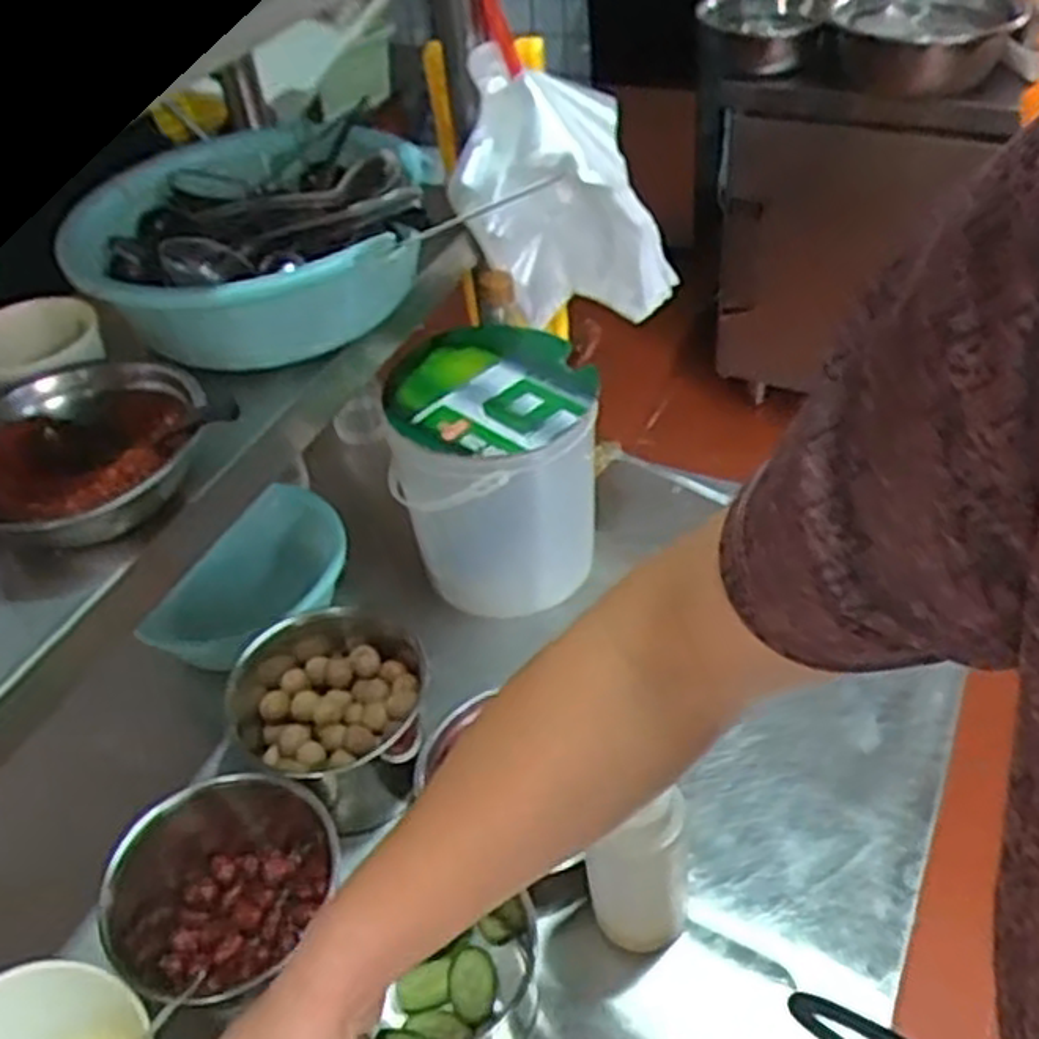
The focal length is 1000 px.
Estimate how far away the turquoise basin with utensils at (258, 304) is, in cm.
75.0
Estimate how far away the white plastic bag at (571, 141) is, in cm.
85.1
